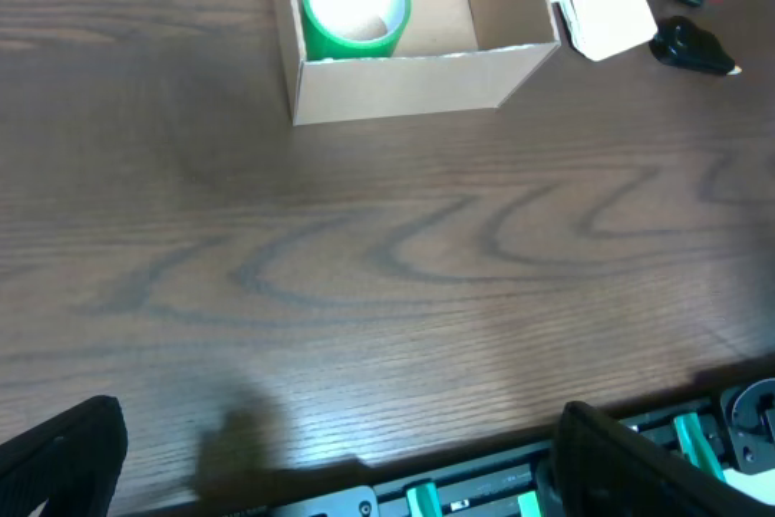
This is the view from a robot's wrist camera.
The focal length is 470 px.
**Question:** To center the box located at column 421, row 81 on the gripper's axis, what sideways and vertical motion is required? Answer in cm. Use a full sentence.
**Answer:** In the gripper's own frame, pointing the fingers straight at the box located at column 421, row 81 calls for a shift of 6.3 cm to the right and 3.8 cm up.

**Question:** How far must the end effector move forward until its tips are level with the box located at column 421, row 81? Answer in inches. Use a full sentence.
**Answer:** The forward distance from the fingertips along the approach axis to the box located at column 421, row 81 is 11.9 in.

